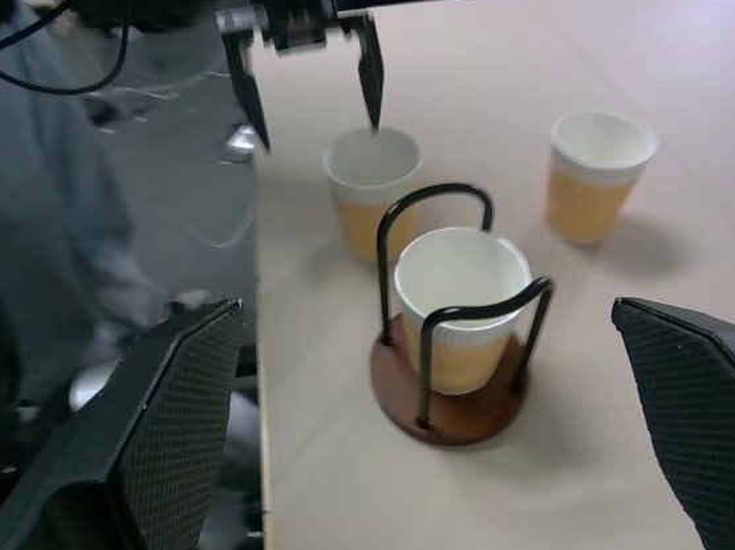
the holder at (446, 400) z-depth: 0.332m.
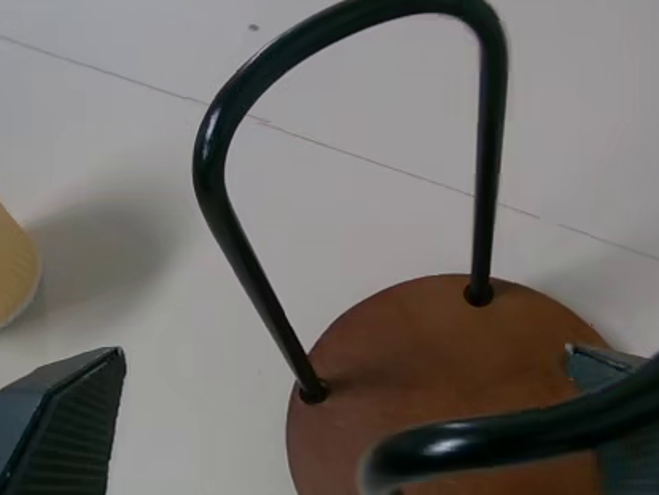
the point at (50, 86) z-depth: 0.343m.
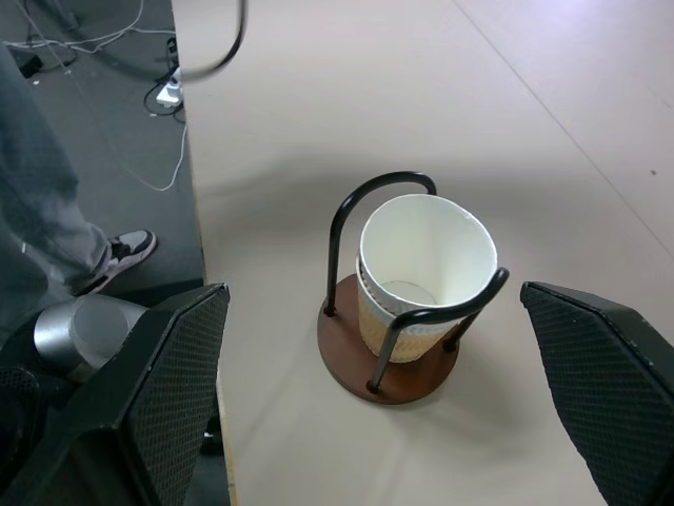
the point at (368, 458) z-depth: 0.268m.
